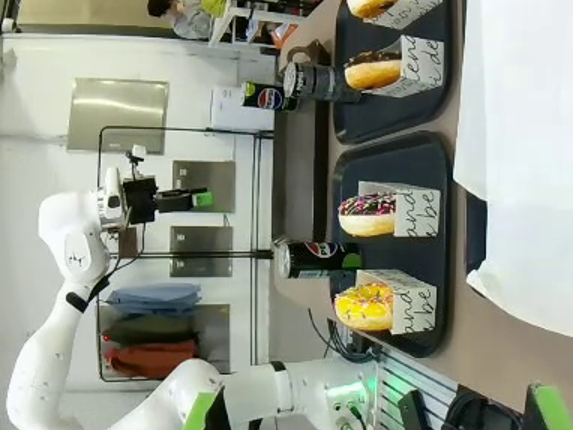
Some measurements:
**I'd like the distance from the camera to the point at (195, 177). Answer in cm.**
I'd say 441.2 centimetres.

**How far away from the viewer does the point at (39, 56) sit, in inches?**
Somewhere near 162.4 inches.

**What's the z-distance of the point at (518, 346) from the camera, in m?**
Maybe 0.458 metres.

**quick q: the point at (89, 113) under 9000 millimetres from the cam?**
yes

